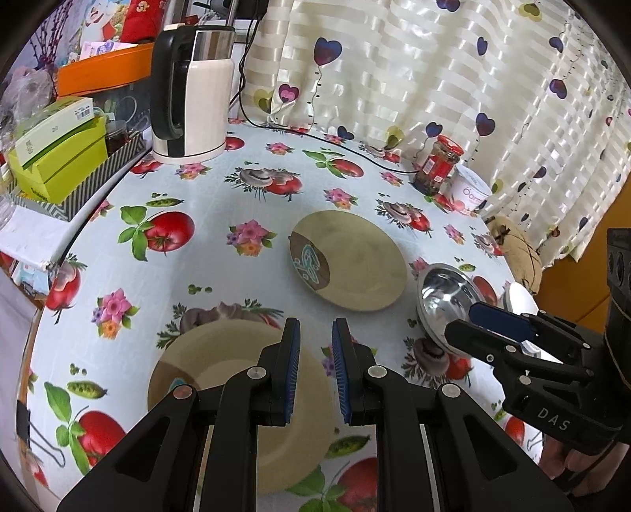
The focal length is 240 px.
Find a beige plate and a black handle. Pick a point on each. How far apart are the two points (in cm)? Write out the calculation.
Beige plate: pixel (347, 260), depth ~ 29.1 cm
Black handle: pixel (163, 111), depth ~ 21.3 cm
Offset across the image ~ 29.4 cm
Depth offset = 29.1 - 21.3 = 7.8 cm
Straight-line distance = sqrt(offset across the image**2 + depth offset**2) = sqrt(29.4**2 + 7.8**2) = 30.4 cm
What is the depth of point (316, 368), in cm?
18.1
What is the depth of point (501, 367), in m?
0.10
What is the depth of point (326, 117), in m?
0.49
